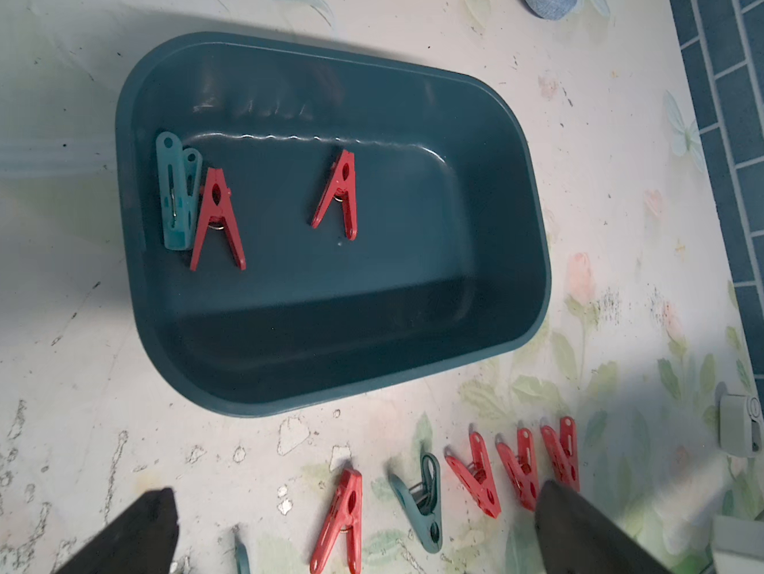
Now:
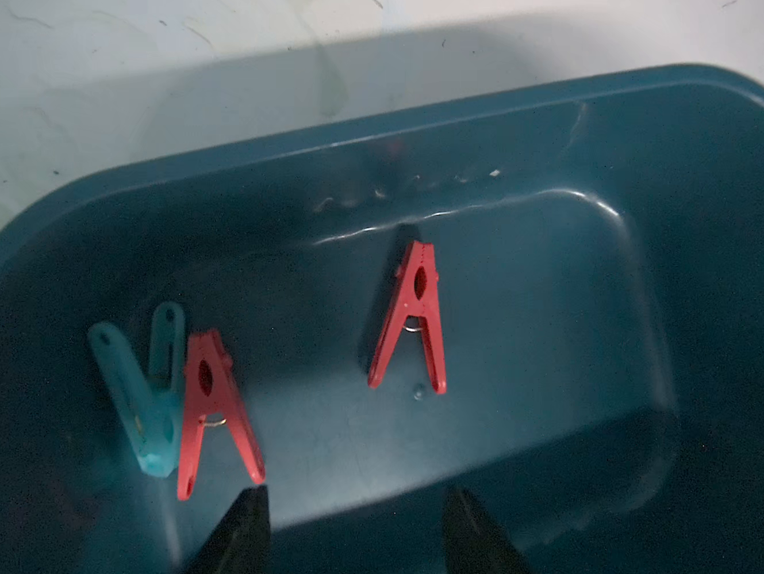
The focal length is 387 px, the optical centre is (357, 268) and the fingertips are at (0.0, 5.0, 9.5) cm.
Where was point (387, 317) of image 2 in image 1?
[325, 189]
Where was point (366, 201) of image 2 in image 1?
[316, 119]
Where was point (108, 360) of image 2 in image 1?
[165, 158]
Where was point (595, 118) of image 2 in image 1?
[436, 94]
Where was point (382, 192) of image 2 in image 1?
[325, 115]
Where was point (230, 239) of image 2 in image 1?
[236, 119]
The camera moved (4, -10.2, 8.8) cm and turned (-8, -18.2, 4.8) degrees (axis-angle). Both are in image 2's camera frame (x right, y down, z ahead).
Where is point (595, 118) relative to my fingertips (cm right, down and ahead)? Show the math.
Match in image 1: (436, 94)
Lens distortion: small, but non-square pixels can throw off triangulation
Estimated depth ≈ 12.2 cm
Right of the camera ≈ 7.6 cm
Down from the camera ≈ -4.5 cm
From the fingertips = (right, down, depth) − fingertips = (7.6, -4.5, 12.2) − (0.0, 5.0, 9.5) = (7.6, -9.5, 2.7) cm
Would closing now pinch that exact spot? no
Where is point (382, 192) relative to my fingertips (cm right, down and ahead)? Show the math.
Match in image 1: (325, 115)
Lens distortion: small, but non-square pixels can throw off triangulation
Estimated depth ≈ 14.0 cm
Right of the camera = (x − centre x) × depth / focal length = (382 − 357) × 14.0 / 387 = 0.9 cm
Down from the camera = (y − centre y) × depth / focal length = (192 − 268) × 14.0 / 387 = -2.7 cm
From the fingertips = (right, down, depth) − fingertips = (0.9, -2.7, 14.0) − (0.0, 5.0, 9.5) = (0.9, -7.7, 4.5) cm
Would closing now pinch that exact spot? no
